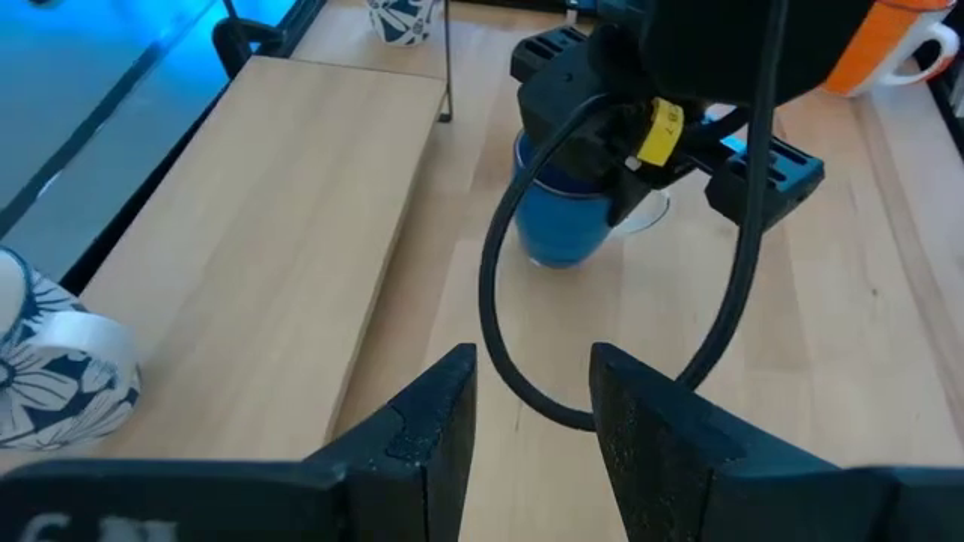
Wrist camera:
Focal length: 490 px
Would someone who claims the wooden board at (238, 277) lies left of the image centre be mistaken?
No
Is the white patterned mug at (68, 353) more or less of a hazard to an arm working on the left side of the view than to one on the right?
More
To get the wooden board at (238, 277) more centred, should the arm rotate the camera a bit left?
Yes
